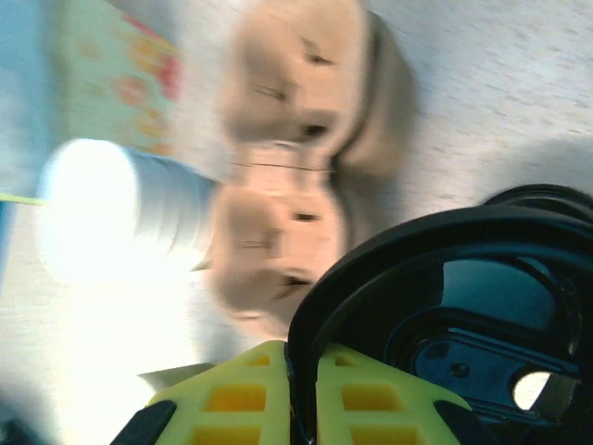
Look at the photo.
Tell me how much more distant the spot at pixel 56,69 is than the spot at pixel 236,230. I need it in cm. Answer in JSON. -> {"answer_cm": 8.3}
Camera distance of the spot at pixel 512,184 in cm? Answer in JSON. -> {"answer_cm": 26.1}
How far back is the spot at pixel 284,226 relative to the spot at pixel 517,306, as seen by the camera in cm? Answer in JSON. -> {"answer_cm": 17.9}
Can you measure the spot at pixel 178,108 to the spot at pixel 512,184 in cm? Answer in JSON. -> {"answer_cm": 37.0}
Please tell me whether the spot at pixel 178,108 or the spot at pixel 485,46 is farther from the camera. Answer in JSON. -> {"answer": "spot at pixel 178,108"}
